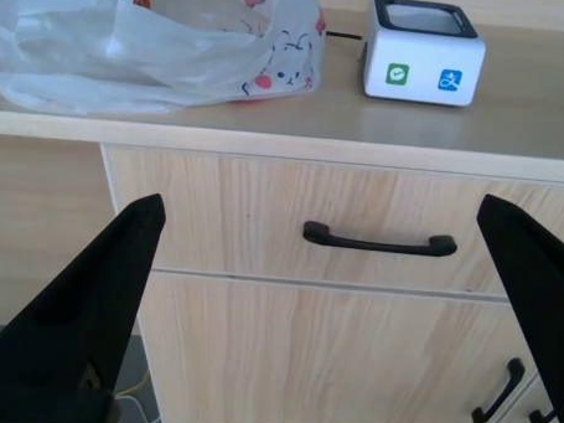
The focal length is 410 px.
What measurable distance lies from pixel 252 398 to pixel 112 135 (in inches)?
15.43

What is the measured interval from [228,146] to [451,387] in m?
0.43

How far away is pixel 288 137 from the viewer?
295 mm

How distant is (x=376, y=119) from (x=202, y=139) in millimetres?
135

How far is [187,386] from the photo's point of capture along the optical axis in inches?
20.07

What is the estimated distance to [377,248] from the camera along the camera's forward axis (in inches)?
13.40

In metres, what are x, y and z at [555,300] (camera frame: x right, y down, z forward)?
(0.061, 0.020, 0.088)

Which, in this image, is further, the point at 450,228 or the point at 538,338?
the point at 450,228

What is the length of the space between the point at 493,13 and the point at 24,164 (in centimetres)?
89.3

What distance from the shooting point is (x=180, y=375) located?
0.50 meters

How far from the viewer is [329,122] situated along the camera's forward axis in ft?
1.02

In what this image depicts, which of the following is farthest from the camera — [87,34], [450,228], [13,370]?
[450,228]

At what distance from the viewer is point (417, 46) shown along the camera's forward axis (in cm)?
33.1

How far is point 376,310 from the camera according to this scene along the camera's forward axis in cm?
41.6

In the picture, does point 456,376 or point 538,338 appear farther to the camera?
point 456,376

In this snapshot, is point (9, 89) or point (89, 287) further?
point (9, 89)

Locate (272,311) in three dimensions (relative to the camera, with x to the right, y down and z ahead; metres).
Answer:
(-0.011, 0.107, 0.421)

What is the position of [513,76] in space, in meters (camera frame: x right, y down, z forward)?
(0.230, -0.134, 0.398)

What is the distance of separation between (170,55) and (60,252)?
2.886 ft

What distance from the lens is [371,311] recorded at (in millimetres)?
416

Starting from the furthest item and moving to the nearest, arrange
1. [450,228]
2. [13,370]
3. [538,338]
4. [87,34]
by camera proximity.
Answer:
[450,228] > [87,34] > [538,338] > [13,370]

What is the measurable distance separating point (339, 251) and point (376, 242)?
0.112 feet

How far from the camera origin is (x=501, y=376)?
1.600ft
